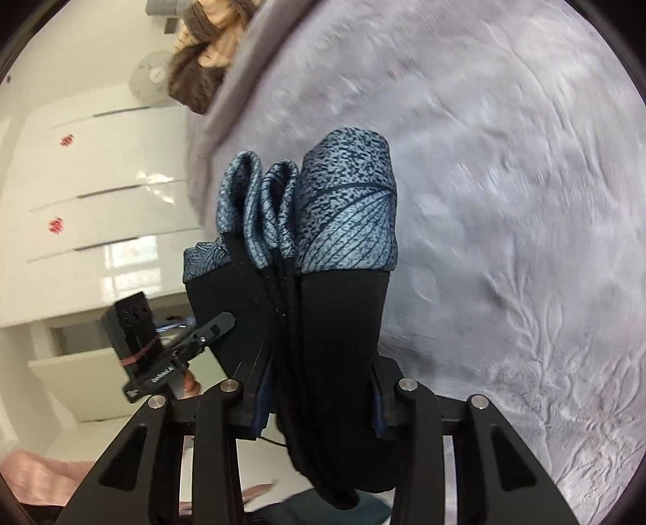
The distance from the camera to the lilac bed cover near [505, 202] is 0.091 m.
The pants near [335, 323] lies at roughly 0.087 m from the camera.
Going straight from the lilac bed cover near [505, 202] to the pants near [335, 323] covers 0.100 m.
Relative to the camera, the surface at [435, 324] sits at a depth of 0.132 m.
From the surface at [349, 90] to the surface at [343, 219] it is 0.151 m.
